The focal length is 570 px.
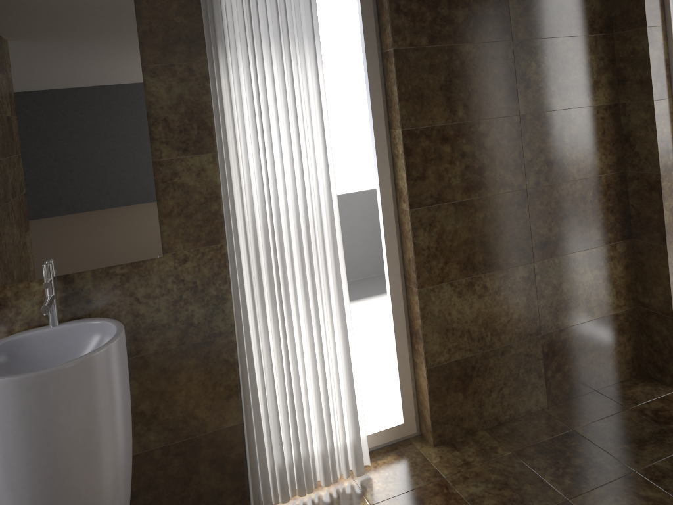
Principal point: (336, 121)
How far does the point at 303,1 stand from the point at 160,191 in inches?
37.0

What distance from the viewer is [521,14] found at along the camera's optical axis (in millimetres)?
2735

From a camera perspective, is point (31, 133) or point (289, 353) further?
point (289, 353)

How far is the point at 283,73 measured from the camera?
2.28m

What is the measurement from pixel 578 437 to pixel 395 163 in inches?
56.8

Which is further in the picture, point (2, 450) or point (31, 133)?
point (31, 133)

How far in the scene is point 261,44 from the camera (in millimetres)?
2257

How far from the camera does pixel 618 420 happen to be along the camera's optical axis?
2592 mm

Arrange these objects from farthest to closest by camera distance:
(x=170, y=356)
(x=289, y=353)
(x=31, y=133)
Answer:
(x=289, y=353) > (x=170, y=356) > (x=31, y=133)

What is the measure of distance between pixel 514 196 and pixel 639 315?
1018mm

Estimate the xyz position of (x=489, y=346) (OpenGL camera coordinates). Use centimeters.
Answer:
(71, -104, -265)

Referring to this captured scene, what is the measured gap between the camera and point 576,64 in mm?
2846

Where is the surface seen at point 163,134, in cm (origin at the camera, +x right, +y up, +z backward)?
(-66, -5, -215)

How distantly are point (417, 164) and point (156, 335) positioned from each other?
127 centimetres

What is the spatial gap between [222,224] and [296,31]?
0.83m

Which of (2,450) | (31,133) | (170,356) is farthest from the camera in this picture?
(170,356)

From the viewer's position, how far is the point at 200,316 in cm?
219

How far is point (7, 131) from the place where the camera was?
1.96m

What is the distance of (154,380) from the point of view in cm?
213

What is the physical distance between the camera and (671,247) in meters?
2.78

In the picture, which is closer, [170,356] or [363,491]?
[170,356]

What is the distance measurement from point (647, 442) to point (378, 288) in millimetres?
2649

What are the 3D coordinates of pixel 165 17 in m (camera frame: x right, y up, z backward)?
(-0.65, 0.40, -2.16)
